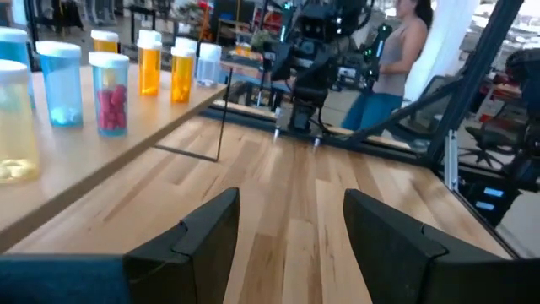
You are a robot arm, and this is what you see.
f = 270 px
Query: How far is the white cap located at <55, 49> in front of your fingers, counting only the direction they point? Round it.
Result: 0.12 metres.
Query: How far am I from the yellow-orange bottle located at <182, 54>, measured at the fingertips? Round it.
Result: Something like 0.27 metres.
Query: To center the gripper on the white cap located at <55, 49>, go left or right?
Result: For the white cap located at <55, 49>, it's left.
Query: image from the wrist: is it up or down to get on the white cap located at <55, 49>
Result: Head up to aim at the white cap located at <55, 49>.
